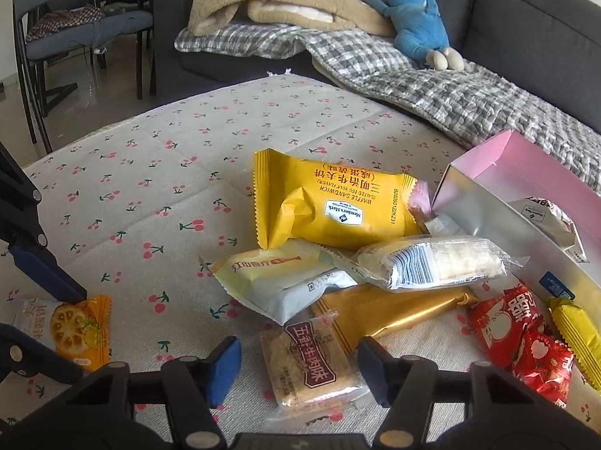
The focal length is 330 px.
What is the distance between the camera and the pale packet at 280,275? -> That's 17.0 cm.
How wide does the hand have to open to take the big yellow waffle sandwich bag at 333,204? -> Around 5.2 cm, I'd say.
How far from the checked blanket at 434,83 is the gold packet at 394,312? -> They're about 41.8 cm apart.
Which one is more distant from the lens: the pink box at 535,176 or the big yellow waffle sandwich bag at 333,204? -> It would be the pink box.
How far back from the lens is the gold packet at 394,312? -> The camera is 17.1 cm from the gold packet at 394,312.
